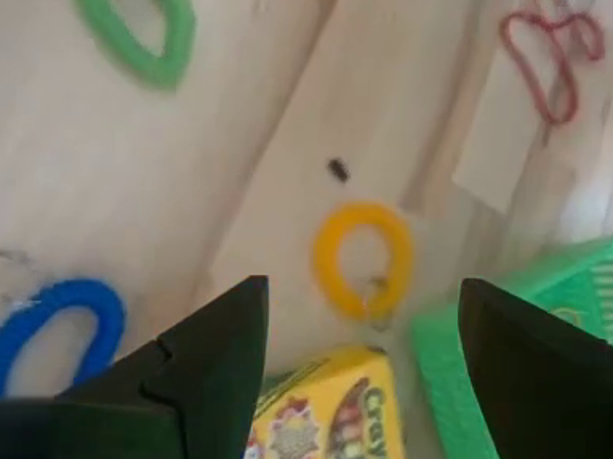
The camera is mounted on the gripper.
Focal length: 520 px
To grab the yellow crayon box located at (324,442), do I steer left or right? left
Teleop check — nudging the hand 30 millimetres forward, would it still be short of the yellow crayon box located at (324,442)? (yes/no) yes
